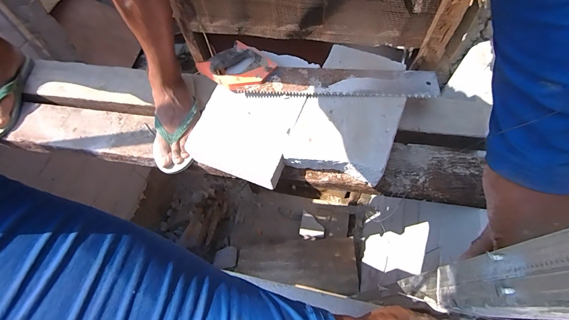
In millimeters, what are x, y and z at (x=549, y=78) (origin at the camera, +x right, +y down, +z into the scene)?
(170, -52, 187)

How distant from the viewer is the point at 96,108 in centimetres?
75.1

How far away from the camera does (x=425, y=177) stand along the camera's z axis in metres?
0.627

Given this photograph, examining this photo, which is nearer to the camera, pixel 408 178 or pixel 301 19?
pixel 408 178

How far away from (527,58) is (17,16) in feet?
5.382

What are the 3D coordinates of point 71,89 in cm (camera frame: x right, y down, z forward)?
(-55.5, -18.3, 76.0)

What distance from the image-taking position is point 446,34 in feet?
2.765

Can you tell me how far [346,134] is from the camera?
59.0 cm

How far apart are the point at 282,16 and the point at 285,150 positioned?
23.10 inches

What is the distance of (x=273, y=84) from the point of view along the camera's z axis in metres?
0.627

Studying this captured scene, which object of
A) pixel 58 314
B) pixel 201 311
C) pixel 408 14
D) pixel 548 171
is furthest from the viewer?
pixel 408 14

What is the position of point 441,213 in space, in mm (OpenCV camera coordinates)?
(440, 152, 819)

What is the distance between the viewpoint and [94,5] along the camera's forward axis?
1900mm

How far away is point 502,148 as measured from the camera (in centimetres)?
23.0

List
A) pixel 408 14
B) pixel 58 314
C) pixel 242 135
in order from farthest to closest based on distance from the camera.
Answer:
pixel 408 14 → pixel 242 135 → pixel 58 314

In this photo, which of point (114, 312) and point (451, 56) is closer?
point (114, 312)

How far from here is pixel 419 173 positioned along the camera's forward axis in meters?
0.631

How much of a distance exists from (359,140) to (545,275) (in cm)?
44.7

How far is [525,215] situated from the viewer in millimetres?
216

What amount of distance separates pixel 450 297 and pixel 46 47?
5.600 ft

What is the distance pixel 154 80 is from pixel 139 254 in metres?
0.559

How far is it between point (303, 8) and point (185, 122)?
1.832 feet

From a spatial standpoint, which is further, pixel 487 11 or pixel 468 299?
pixel 487 11
